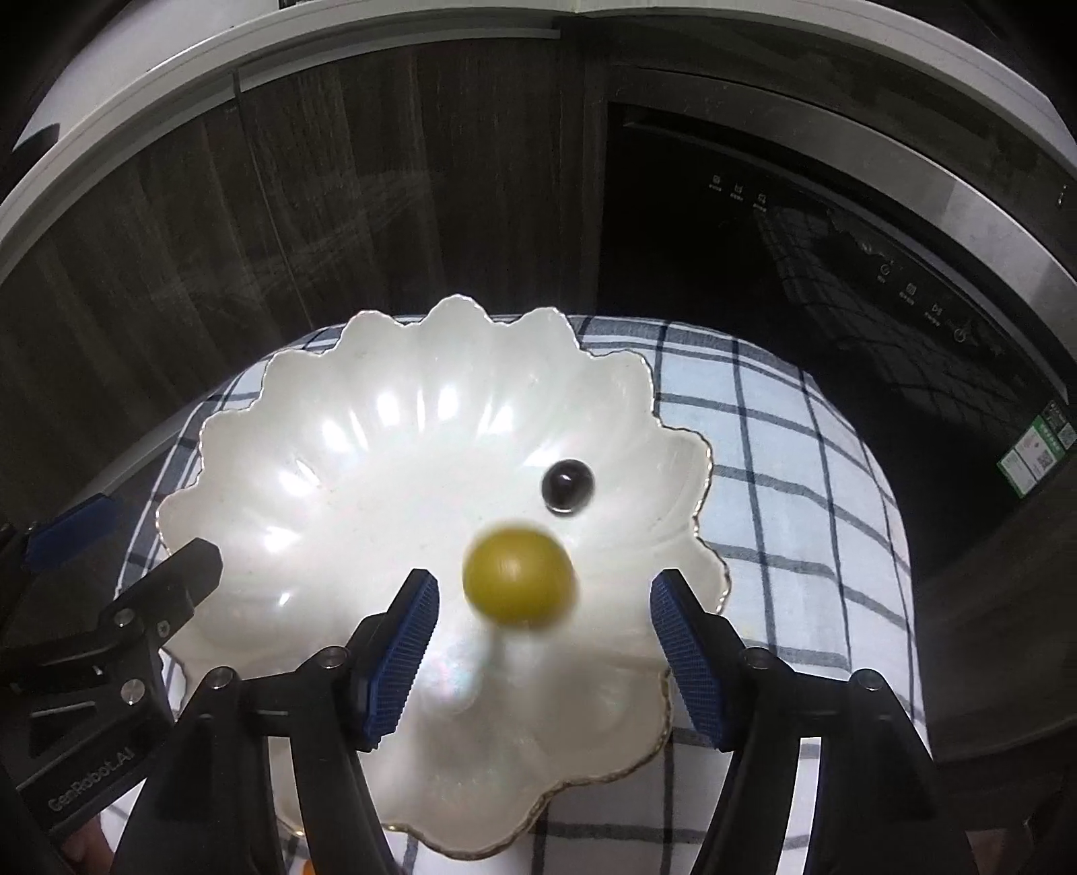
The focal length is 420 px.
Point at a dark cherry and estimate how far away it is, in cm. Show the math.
Pixel: (570, 481)
Opposite edges: (567, 459), (567, 514)
Apparent span = 514 − 459 = 55 px
Real span ≈ 2.9 cm
Distance from the camera = focal length × real span / apparent span = 420 × 2.9 / 55 = 22.1 cm
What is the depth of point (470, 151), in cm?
37.0
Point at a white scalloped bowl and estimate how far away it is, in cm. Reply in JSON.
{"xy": [371, 457], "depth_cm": 25.0}
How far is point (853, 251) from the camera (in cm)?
24.2
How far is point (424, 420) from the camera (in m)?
0.259
